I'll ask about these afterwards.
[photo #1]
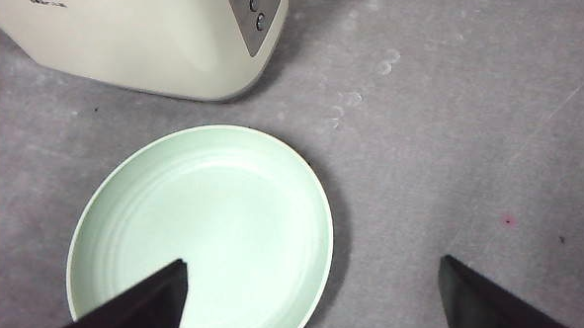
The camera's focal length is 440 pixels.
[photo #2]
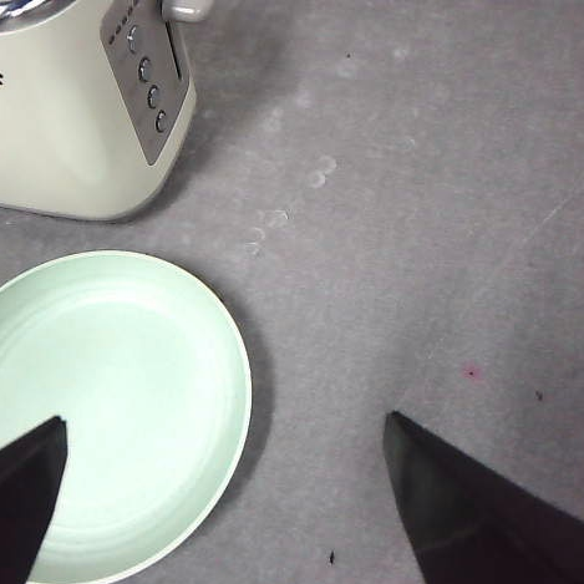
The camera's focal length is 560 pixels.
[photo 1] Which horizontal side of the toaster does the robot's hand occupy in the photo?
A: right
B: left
A
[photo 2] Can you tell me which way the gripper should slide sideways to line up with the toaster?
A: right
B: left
B
